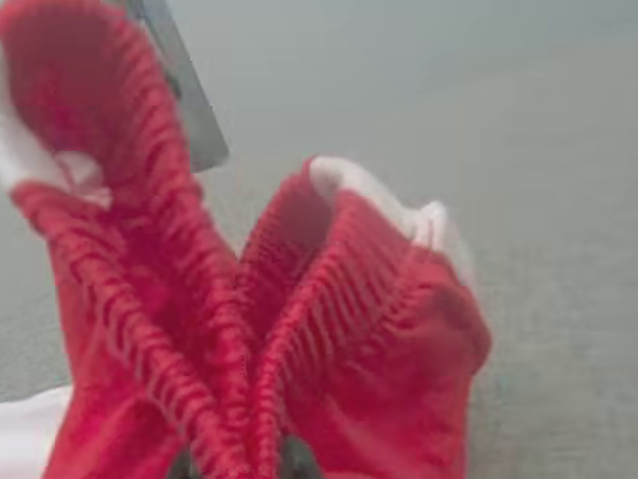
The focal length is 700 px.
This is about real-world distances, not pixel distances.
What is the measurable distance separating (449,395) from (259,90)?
0.541 metres

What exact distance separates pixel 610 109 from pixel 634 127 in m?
0.019

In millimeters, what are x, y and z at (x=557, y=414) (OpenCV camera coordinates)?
(55, 41, 165)

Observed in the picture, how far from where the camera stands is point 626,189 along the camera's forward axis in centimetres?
23.3

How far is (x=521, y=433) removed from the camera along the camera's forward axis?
0.163 metres

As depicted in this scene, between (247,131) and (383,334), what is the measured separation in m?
0.559

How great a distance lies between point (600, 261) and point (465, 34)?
1.450 feet

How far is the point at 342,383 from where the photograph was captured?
124 millimetres

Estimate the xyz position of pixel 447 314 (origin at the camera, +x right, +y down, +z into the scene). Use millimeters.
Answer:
(24, 15, 136)

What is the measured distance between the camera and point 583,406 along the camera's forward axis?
0.540 ft

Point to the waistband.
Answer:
(237,372)

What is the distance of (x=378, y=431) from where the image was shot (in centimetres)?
12.7

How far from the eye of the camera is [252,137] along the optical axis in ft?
2.197

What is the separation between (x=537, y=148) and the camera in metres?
0.273

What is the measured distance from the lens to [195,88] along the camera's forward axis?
64.7 cm
